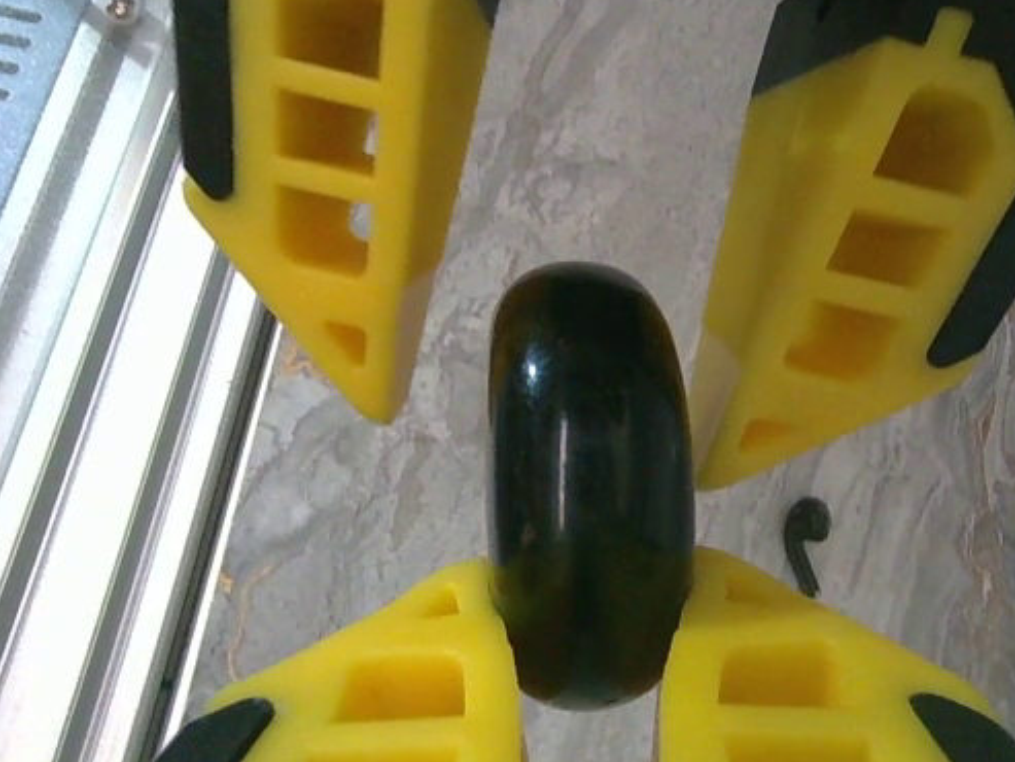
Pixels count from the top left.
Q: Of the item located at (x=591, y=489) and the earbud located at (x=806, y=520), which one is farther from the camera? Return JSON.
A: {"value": "earbud"}
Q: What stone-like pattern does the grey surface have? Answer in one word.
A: Marbled
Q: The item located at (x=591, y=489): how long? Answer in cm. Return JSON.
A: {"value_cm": 4.5}
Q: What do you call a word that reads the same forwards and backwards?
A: A palindrome
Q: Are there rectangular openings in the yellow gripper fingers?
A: Yes, the yellow fingers have rectangular openings in them.
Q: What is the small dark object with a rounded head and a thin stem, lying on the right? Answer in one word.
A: Earbud
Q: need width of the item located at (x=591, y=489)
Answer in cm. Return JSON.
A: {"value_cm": 2.0}
